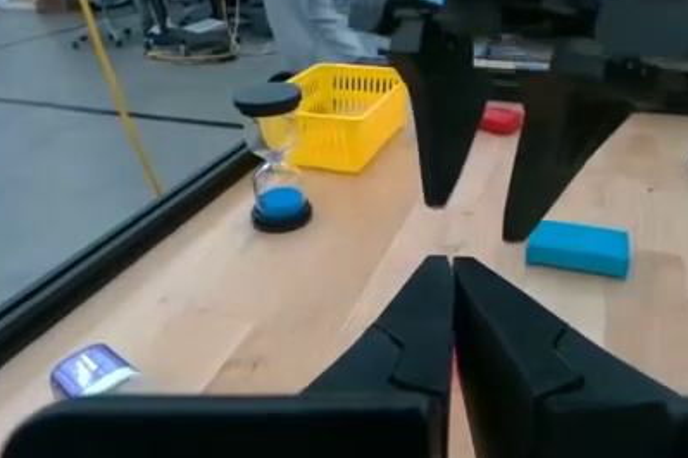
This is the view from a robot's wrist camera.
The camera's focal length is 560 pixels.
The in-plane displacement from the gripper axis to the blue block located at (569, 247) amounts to 4 in right and 4 in down.
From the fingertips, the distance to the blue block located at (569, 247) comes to 10 in.
